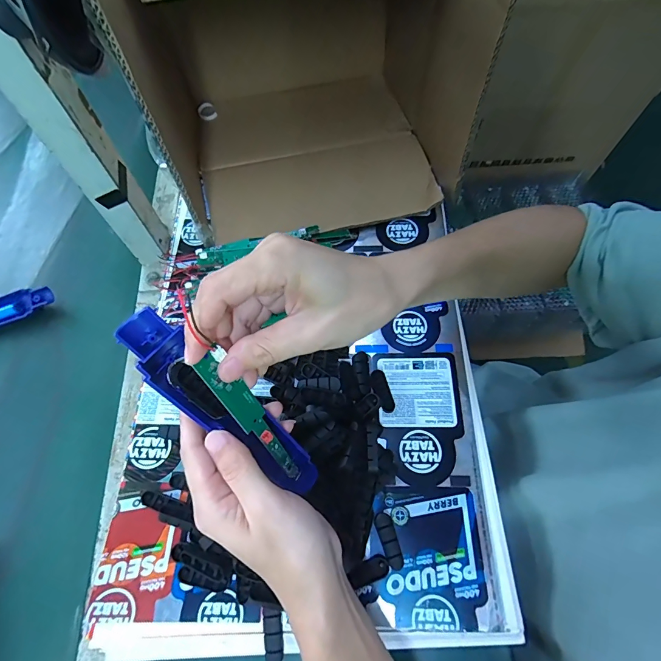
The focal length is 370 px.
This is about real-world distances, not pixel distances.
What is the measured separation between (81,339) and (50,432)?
0.123 m

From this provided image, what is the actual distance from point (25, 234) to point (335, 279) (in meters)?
0.569

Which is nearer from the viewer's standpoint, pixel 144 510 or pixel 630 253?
pixel 630 253

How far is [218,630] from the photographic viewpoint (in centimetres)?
32.7

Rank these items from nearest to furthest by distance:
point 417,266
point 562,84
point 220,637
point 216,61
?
1. point 417,266
2. point 220,637
3. point 216,61
4. point 562,84

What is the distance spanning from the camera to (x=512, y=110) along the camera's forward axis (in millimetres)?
897

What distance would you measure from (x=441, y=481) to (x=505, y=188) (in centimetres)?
90.4

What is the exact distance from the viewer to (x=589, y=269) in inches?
12.32

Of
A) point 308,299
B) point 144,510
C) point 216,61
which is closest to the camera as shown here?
point 308,299

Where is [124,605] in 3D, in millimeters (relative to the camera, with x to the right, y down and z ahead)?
(-185, 247, 330)

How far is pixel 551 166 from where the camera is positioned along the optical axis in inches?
38.97

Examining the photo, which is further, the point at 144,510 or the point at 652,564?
the point at 144,510

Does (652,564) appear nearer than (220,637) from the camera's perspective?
Yes

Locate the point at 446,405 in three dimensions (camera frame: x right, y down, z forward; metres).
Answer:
(0.128, 0.083, 0.405)

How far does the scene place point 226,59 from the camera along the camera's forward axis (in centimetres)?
59.7

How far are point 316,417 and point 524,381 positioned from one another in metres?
0.384

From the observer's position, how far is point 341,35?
21.02 inches

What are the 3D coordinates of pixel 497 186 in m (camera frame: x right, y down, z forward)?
(0.456, -0.393, 1.000)

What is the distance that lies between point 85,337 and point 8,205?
11.00 inches

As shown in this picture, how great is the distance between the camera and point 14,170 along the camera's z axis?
23.50 inches

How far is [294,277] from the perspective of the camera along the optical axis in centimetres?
19.9

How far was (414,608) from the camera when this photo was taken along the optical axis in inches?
13.01

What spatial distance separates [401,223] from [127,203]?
0.339 metres
